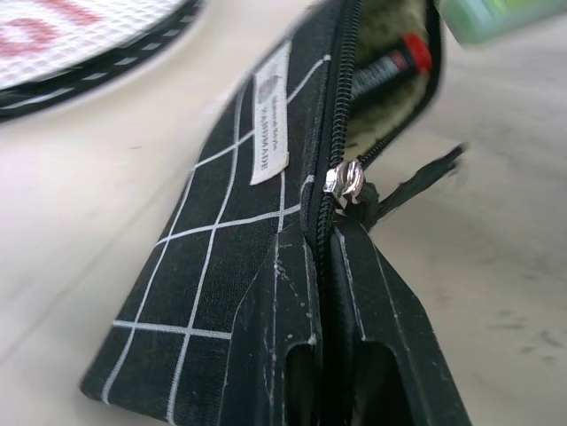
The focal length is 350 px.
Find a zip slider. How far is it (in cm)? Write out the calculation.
Location: (345, 179)
Opposite edges: (338, 202), (350, 161)
Size in the image = sqrt((350 - 338)**2 + (202 - 161)**2) = 43 px
Real size ~ 1.1 cm
Distance from the camera = focal length * real size / size in the image = 350 * 1.1 / 43 = 9.0 cm
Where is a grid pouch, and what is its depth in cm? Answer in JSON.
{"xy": [217, 342], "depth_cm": 11.3}
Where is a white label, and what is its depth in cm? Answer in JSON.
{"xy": [270, 79], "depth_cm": 15.9}
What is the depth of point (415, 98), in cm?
16.9
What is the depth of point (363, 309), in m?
0.06
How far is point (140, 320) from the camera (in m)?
0.15
